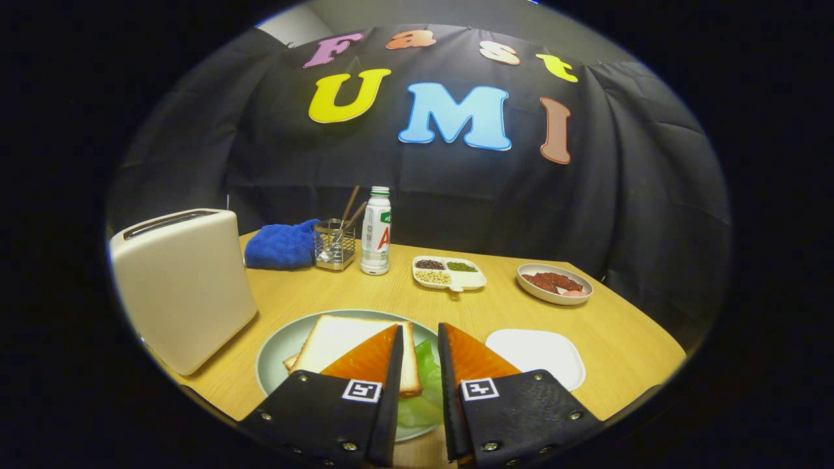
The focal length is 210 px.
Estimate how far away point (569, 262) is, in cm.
68.4
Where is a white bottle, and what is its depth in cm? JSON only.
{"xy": [378, 210], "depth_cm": 41.0}
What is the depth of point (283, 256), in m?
0.386
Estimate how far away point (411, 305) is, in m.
0.345
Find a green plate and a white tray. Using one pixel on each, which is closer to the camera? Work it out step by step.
Green plate: pixel (282, 346), depth ~ 17.6 cm
White tray: pixel (467, 281), depth ~ 43.1 cm
Depths: 17.6 < 43.1
Closer to the camera: green plate
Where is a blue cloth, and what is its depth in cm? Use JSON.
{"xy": [279, 249], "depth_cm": 38.7}
